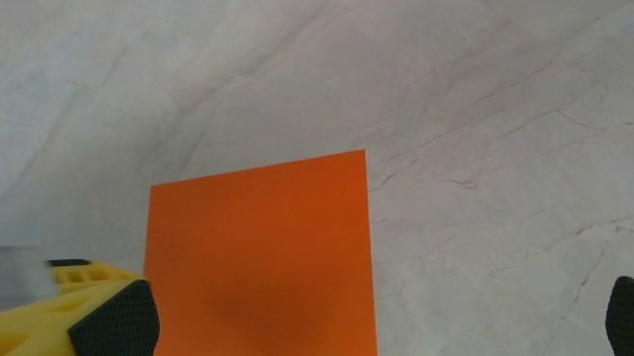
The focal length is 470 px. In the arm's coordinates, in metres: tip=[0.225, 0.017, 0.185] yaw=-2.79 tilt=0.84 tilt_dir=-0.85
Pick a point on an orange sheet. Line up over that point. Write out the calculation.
Orange sheet: at (258, 258)
Where the gripper would land: (504, 286)
Offset right in the image ≈ -0.161 m
Offset up in the image ≈ 0.017 m
Image right, in the arm's axes = (cos(yaw), sin(yaw)) = (cos(-2.79), sin(-2.79)) = (-0.939, -0.344)
Image up, in the arm's axes = (-sin(yaw), cos(yaw)) = (0.344, -0.939)
Move = offset right × image right + offset up × image up = -0.161 × (-0.939, -0.344) + 0.017 × (0.344, -0.939) = (0.157, 0.039) m
New position = tip + move = (0.225, 0.017) + (0.157, 0.039) = (0.382, 0.056) m
Distance to move = √(0.157² + 0.039²) = 0.162 m
Lined up to begin with (within 0.02 m)? 0.162 ≥ 0.02, so no
